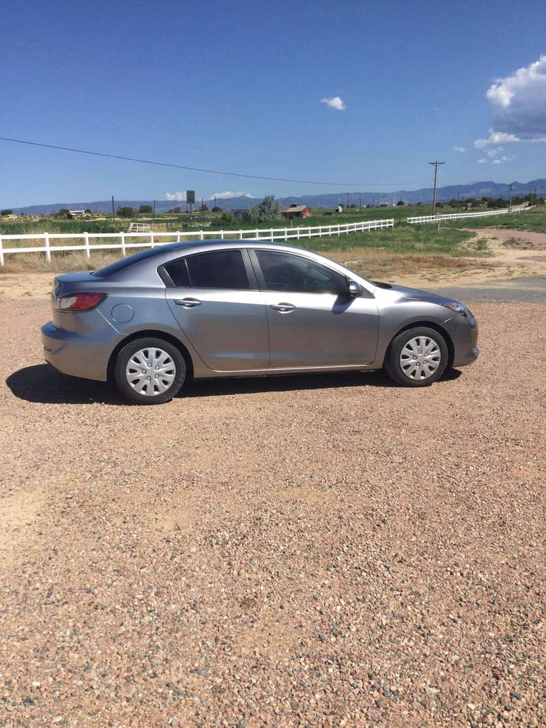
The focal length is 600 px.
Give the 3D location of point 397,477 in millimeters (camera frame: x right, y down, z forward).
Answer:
(840, 769, 4051)

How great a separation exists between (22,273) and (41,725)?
19321 mm

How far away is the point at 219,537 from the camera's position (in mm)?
3293

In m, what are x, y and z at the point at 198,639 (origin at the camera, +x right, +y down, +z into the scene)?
(-0.31, 1.15, 2.51)

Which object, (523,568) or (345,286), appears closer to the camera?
(523,568)

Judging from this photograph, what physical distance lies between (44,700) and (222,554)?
1.13 meters

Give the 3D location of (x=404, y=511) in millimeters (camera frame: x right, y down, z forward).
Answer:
(786, 882, 3592)

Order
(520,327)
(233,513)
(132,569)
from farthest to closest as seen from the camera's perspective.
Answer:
(520,327) > (233,513) > (132,569)

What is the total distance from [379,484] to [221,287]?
264cm

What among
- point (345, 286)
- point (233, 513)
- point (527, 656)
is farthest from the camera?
point (345, 286)

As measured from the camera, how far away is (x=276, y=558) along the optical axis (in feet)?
10.2

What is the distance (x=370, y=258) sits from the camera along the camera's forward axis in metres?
25.8

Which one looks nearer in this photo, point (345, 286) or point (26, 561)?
point (26, 561)

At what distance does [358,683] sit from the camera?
7.49 feet

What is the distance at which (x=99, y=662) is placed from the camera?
238cm

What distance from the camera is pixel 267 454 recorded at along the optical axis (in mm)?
4441

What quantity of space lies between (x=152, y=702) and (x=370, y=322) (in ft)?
14.6

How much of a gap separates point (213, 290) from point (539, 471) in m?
3.20

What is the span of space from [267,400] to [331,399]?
617 millimetres

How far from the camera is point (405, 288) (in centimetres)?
660

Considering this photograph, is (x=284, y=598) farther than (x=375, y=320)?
No

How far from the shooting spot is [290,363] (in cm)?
594

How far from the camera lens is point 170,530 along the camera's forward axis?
11.0 ft
